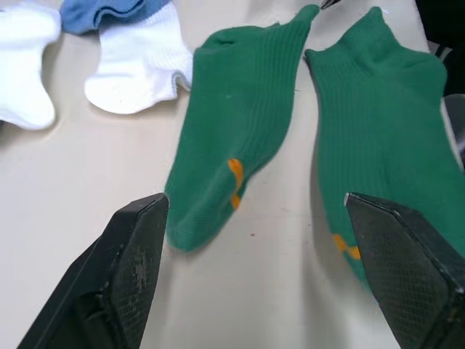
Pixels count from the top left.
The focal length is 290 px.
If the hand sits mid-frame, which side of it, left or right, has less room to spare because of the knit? left
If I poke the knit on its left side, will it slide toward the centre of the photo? yes
